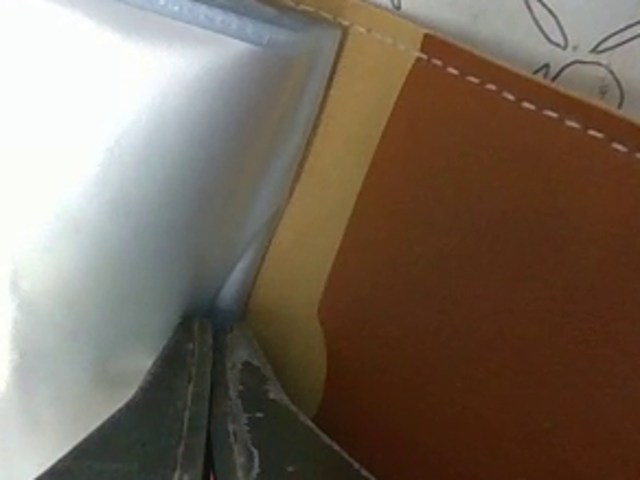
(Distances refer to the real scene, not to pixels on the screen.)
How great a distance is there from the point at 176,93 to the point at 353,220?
0.032 m

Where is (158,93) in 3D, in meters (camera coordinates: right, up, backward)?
(-0.021, 0.019, -0.120)

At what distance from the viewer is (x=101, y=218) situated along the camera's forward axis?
4.88 inches

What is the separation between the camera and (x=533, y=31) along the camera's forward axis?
126 mm

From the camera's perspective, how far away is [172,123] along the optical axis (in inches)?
4.78

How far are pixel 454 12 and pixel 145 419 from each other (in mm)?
69

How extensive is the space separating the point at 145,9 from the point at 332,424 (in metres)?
0.066

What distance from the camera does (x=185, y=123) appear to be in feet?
0.399

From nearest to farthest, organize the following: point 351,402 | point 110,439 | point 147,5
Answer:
point 110,439
point 147,5
point 351,402

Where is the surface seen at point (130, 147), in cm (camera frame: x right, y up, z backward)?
(-2.5, 1.2, -12.1)

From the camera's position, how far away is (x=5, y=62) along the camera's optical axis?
0.118 meters

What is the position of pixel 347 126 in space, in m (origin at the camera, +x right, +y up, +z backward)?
(0.003, 0.016, -0.135)

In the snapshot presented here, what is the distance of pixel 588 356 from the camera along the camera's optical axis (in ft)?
0.408

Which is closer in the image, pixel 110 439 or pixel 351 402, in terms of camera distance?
pixel 110 439

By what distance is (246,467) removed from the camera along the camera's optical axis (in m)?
0.087

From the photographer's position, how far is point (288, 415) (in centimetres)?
10.3

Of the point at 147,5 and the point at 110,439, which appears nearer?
the point at 110,439

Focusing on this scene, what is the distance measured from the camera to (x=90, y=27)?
0.117m

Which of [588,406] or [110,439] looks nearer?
[110,439]

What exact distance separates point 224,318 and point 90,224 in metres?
0.027

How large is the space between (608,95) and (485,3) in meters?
0.020

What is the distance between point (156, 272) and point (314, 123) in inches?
1.22

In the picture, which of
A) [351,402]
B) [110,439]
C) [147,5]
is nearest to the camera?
[110,439]
